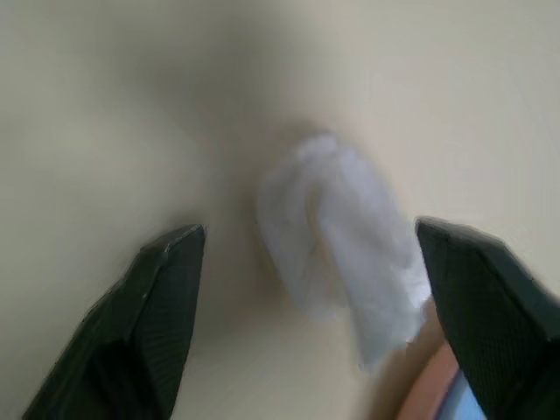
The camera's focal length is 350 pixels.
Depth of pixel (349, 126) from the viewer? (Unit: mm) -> 138 mm
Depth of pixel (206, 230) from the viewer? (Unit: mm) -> 104 mm
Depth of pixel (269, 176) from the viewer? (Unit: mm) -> 115 mm
